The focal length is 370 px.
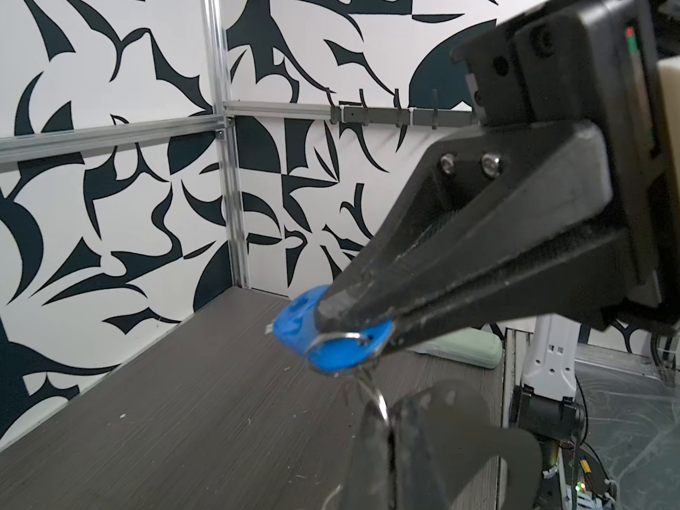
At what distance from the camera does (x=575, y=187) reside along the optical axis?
0.08 metres

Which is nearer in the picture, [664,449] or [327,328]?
[327,328]

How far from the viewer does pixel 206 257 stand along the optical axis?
1.01 meters

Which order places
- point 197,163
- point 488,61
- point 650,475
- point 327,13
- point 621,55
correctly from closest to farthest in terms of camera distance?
point 621,55 → point 488,61 → point 650,475 → point 327,13 → point 197,163

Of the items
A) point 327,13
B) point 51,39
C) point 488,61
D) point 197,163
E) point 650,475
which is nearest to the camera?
point 488,61

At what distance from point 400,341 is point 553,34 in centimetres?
7.8

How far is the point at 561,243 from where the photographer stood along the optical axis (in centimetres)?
8.5

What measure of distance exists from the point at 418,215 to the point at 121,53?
0.82m

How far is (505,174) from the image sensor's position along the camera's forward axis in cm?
8.6

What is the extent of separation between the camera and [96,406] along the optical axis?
2.380ft

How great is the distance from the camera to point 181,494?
0.57 m

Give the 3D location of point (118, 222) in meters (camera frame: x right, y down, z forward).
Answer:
(-0.426, -0.066, 0.785)

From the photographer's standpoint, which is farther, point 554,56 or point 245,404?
point 245,404

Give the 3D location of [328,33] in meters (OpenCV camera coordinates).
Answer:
(-0.022, -0.448, 0.762)

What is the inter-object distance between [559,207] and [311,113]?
80.7cm

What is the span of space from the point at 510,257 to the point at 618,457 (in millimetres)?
657

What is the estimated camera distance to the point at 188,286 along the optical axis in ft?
3.17

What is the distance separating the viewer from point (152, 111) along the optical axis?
0.80 m

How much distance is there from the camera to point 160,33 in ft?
2.53

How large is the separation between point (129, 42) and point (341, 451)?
782mm

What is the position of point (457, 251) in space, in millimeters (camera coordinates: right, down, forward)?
(28, -1, 84)

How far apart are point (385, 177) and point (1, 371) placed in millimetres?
720

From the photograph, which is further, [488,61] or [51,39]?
[51,39]
